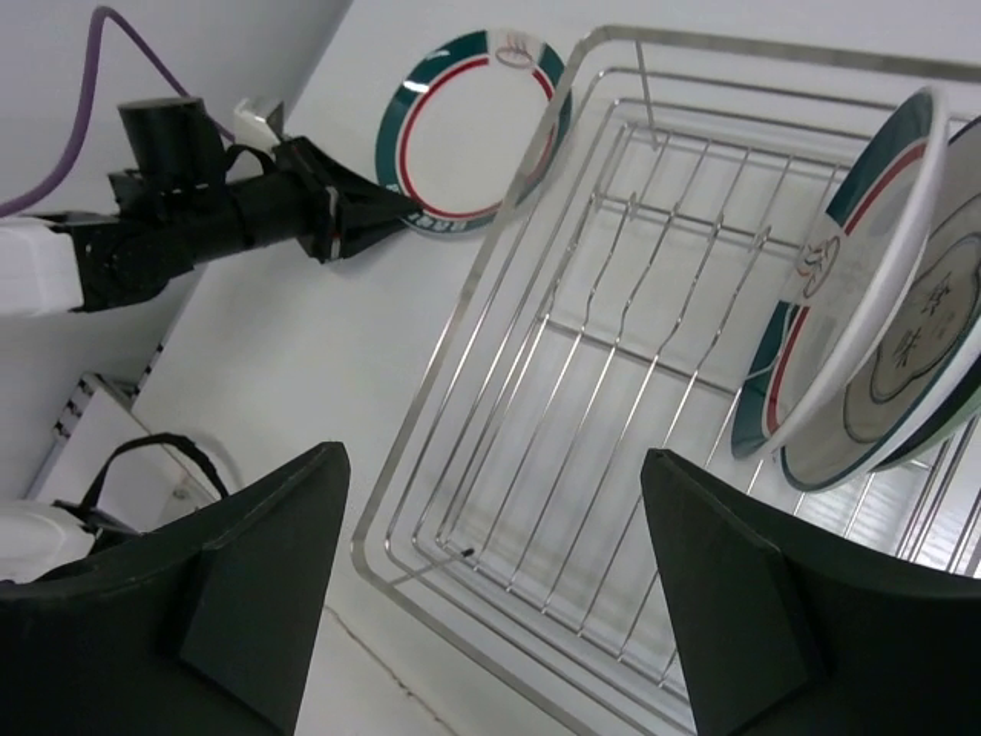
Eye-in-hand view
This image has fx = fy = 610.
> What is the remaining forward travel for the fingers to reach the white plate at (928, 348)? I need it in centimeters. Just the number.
10.2
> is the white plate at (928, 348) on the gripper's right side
yes
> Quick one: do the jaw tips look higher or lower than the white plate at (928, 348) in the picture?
lower
